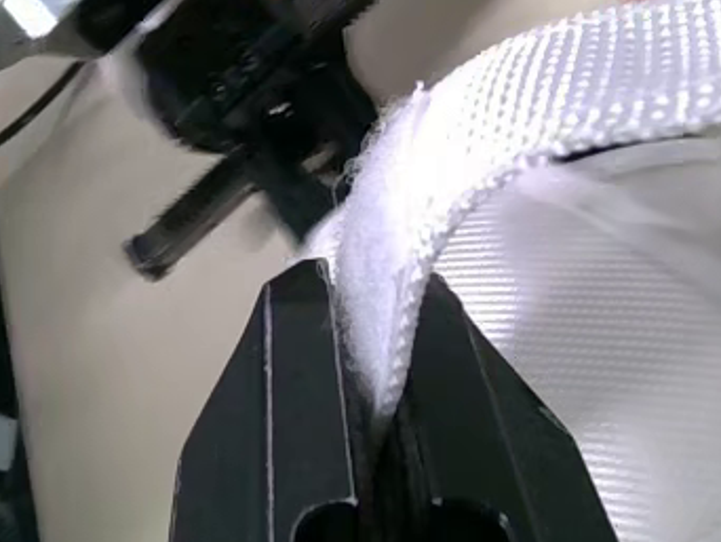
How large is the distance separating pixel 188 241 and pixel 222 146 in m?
0.03

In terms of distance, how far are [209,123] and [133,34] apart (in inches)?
1.28

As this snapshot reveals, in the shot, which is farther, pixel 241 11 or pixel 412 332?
pixel 241 11

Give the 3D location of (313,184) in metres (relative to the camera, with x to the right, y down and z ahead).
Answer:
(-0.011, -0.021, 0.196)

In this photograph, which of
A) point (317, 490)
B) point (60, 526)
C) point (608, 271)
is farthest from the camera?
point (60, 526)

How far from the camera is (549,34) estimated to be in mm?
76

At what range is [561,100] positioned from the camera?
0.07m

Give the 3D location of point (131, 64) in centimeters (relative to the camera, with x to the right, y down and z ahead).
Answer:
(-5.7, -5.1, 20.0)

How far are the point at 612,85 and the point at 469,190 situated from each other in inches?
0.59

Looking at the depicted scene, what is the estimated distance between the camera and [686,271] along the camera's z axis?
0.497 ft

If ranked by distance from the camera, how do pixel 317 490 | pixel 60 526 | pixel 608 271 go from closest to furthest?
pixel 317 490, pixel 608 271, pixel 60 526

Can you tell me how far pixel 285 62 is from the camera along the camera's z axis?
0.618ft

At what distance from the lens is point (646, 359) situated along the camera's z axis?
14.9 centimetres

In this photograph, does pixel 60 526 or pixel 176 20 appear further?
pixel 60 526

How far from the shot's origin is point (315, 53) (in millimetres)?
195

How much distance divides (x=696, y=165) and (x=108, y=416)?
7.99 inches

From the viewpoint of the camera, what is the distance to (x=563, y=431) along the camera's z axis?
70mm

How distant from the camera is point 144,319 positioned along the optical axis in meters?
0.28

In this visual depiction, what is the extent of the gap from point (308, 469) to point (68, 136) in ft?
1.02

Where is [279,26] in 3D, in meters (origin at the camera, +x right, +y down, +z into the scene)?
(-0.019, -0.056, 0.186)

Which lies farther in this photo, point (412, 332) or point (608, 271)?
point (608, 271)

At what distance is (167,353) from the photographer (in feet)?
0.88
